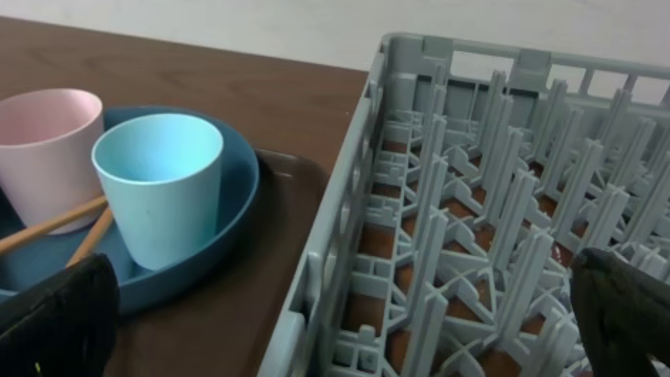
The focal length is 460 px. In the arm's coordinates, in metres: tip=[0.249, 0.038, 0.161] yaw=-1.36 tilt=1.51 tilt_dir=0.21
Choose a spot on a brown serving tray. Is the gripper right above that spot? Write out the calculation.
Brown serving tray: pixel (198, 337)
Where the gripper would land: below the image
Offset right in the image ≈ -0.072 m
Offset up in the image ≈ 0.111 m
Image right, in the arm's axes = (cos(yaw), sin(yaw)) = (cos(-1.36), sin(-1.36)) = (0.209, -0.978)
Image up, in the arm's axes = (-sin(yaw), cos(yaw)) = (0.978, 0.209)
Move = offset right · image right + offset up · image up = -0.072 · (0.209, -0.978) + 0.111 · (0.978, 0.209) = (0.094, 0.094) m
New position = tip + move = (0.249, 0.038) + (0.094, 0.094) = (0.343, 0.132) m
Length of the move = √(0.094² + 0.094²) = 0.133 m
Lined up (within 0.02 m)? 0.133 ≥ 0.02, so no
